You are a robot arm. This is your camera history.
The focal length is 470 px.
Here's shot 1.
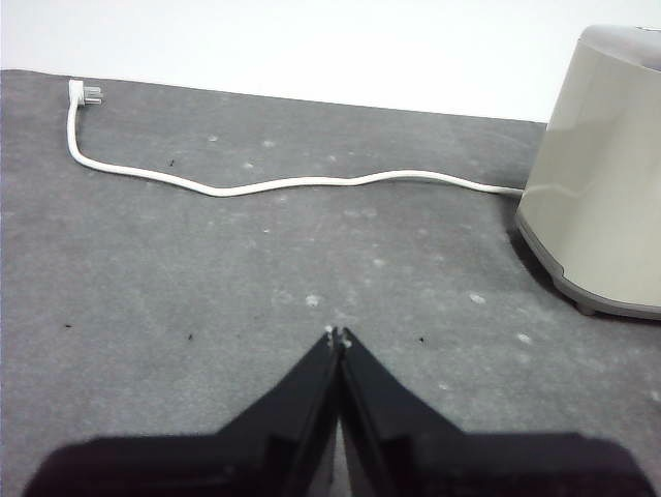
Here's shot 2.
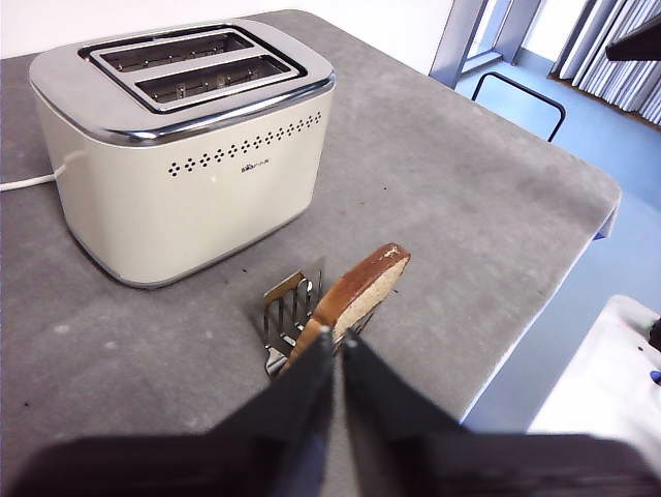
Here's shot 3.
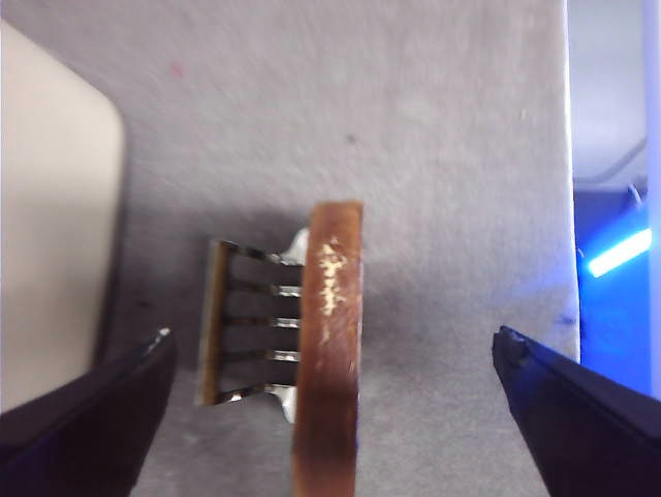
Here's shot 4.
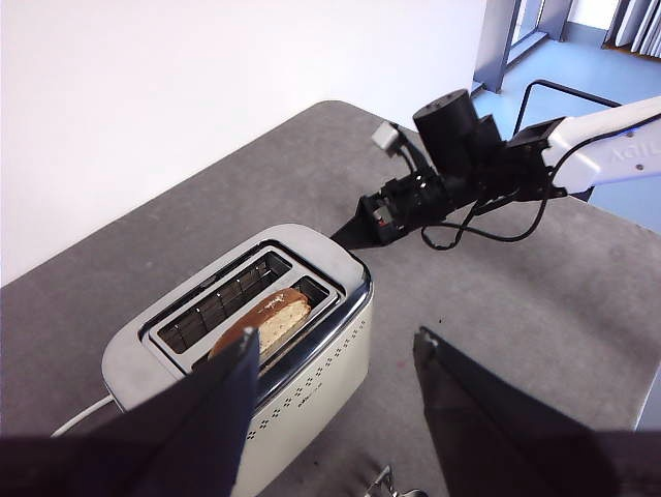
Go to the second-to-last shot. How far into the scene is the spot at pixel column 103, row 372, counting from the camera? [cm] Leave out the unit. 9.1
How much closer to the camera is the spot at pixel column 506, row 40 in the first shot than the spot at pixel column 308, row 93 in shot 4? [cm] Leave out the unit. 33.6
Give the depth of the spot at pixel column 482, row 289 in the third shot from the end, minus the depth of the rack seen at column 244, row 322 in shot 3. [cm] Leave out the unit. 26.0
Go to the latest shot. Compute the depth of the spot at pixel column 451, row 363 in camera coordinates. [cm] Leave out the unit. 10.5
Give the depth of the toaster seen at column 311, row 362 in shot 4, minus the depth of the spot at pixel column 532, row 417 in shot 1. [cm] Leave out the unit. 15.4
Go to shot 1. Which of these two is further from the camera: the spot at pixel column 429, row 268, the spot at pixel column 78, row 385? spot at pixel column 429, row 268
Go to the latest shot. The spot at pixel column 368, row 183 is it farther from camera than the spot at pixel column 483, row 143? yes
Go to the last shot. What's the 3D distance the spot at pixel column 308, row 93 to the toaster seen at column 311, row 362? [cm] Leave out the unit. 78.7
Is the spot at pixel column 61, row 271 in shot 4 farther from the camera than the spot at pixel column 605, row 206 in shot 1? yes
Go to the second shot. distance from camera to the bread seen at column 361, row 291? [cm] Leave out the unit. 32.9
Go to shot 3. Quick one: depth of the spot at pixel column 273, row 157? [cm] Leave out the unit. 30.5
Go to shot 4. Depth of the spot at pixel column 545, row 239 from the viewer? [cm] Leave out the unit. 76.7
